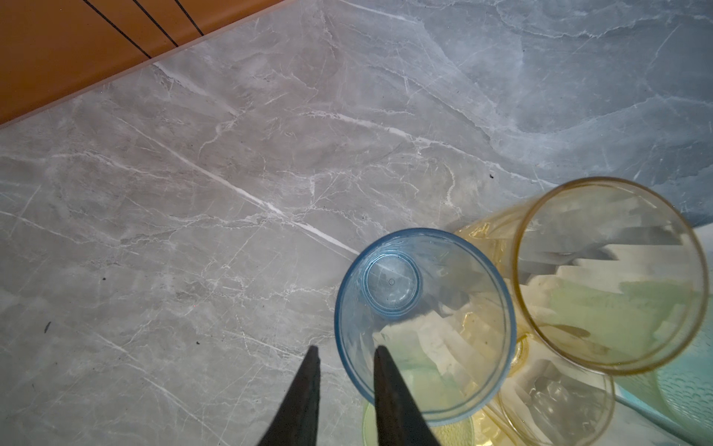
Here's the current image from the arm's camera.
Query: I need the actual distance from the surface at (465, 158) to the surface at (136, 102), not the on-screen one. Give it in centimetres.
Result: Straight line: 37.7 cm.
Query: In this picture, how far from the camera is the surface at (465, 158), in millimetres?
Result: Roughly 262 mm.
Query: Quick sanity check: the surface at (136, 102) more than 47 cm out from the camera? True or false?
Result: False.
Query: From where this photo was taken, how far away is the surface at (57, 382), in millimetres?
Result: 269 mm from the camera.
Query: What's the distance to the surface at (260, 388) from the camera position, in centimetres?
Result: Estimated at 25.5 cm.
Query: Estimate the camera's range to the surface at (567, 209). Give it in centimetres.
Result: Estimated at 12.4 cm.
